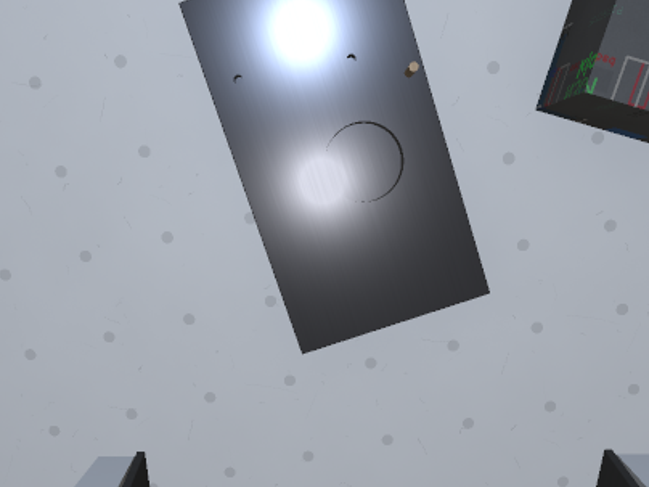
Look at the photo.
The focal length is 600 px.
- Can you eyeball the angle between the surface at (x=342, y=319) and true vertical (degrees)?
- 90 deg
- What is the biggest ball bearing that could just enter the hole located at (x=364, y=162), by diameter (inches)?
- 1.5 in
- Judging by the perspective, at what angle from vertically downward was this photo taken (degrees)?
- 5 deg
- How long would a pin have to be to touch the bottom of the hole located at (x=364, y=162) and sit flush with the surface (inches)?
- 0.4 in
